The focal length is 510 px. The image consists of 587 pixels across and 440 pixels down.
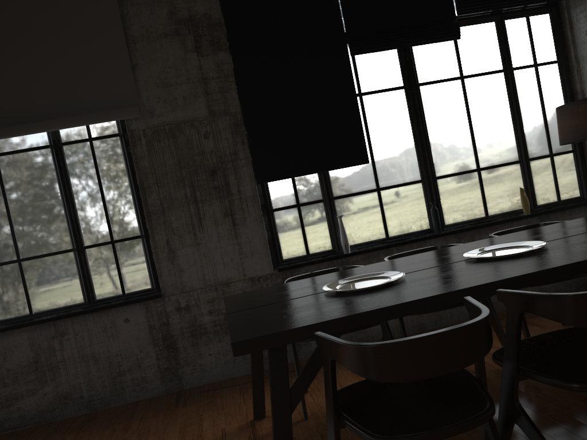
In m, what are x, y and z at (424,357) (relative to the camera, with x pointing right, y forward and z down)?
(0.50, 1.93, 0.46)

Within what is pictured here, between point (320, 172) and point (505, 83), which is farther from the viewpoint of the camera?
point (505, 83)

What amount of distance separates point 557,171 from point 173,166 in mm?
4295

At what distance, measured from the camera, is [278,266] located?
5305 mm

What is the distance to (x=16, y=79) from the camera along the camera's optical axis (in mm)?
4782

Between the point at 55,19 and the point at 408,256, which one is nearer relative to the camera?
the point at 408,256

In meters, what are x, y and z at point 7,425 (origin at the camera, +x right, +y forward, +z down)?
(-2.74, 4.86, 1.81)

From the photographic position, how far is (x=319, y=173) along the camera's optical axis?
5.39m

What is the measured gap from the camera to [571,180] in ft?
19.2

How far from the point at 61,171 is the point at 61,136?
35cm

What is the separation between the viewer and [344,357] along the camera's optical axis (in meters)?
2.05

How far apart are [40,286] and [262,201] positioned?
234cm

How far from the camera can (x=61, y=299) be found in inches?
197

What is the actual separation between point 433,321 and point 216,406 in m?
2.50

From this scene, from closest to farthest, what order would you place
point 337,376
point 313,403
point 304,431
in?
point 304,431 < point 313,403 < point 337,376

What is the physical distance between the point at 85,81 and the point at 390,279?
356 cm

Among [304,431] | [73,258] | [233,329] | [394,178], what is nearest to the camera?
[233,329]

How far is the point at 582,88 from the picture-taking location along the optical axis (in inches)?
226

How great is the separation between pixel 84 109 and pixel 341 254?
9.59 feet

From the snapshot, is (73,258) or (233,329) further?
(73,258)

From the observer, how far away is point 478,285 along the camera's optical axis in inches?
100

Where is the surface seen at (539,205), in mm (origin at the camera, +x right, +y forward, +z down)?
(2803, 5798, -347)

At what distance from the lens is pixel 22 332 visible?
4.86 m
